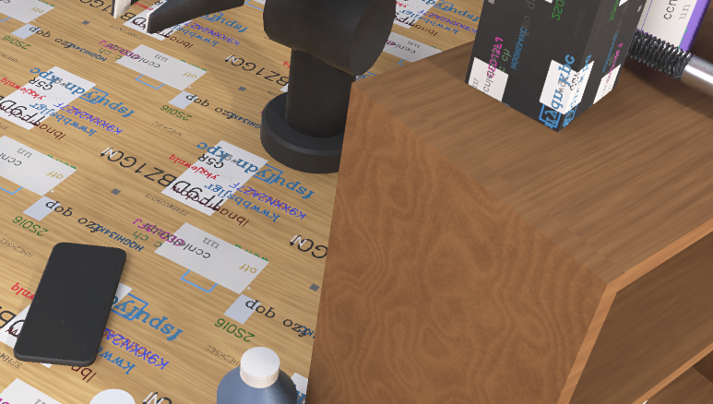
How far off is the spot at pixel x=627, y=61 from whoever took this picture (cm)? Roughly is fine.
66
Find the depth of the bolt at x=694, y=73. In cm, please. Roughly is fine.
61
How far does the camera sit from the phone at x=71, y=305 (cm)? Roughly is fine.
92
Which one is deeper in the image, the spot at pixel x=53, y=198 or the spot at pixel x=402, y=285?
spot at pixel x=53, y=198
Estimate the camera's range to the spot at pixel x=59, y=347. In cm, please. Roughly is fine.
88
Is the spot at pixel x=204, y=112 nearer than 90cm to the camera or not?
Nope
Please report how much more distance separates the camera from the spot at pixel x=281, y=68 than from the spot at pixel x=63, y=333. In cm, please. Roughly is fine.
40
